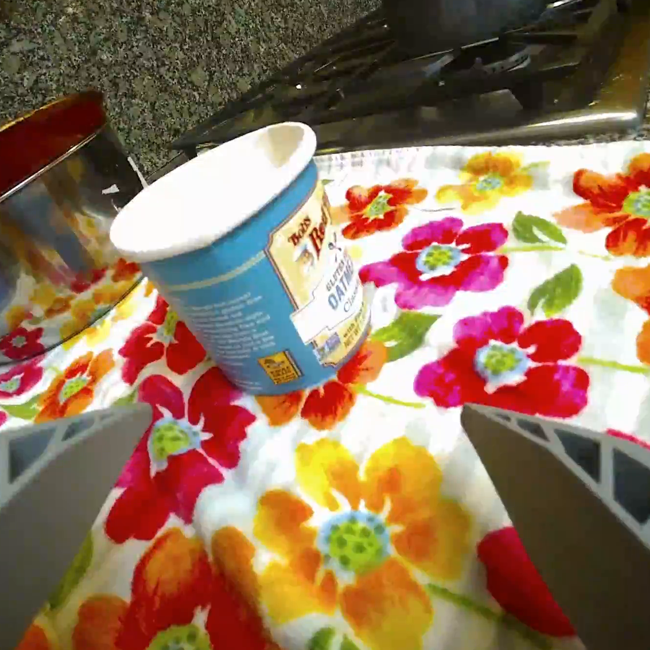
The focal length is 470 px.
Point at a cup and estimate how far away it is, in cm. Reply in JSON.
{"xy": [233, 235], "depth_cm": 14.3}
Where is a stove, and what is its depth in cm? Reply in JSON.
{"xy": [570, 74], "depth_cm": 27.0}
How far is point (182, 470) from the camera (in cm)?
17.2
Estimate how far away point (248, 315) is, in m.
0.162
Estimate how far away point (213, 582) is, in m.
0.134
